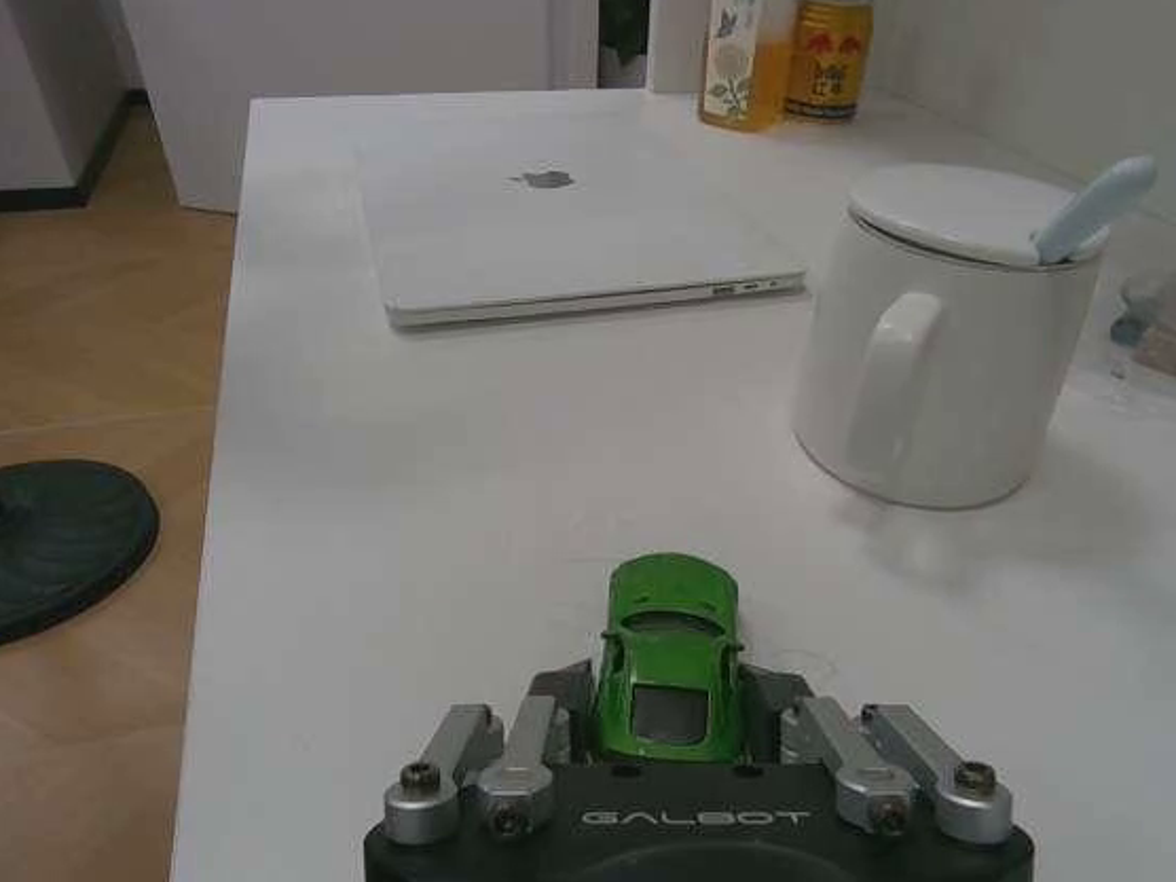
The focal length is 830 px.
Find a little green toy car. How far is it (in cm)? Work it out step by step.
Pixel: (673, 644)
Opposite edges: (603, 657), (739, 657)
Apparent size = 739 - 603 = 136 px
Actual size ≈ 3.4 cm
Depth = focal length · actual size / apparent size = 830 · 3.4 / 136 = 20.8 cm
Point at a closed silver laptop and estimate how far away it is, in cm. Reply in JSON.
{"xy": [574, 233], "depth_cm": 43.5}
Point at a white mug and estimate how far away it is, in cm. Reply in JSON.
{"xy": [942, 341], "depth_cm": 24.9}
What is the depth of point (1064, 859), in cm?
19.0
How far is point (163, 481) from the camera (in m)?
1.45
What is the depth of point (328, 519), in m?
0.27
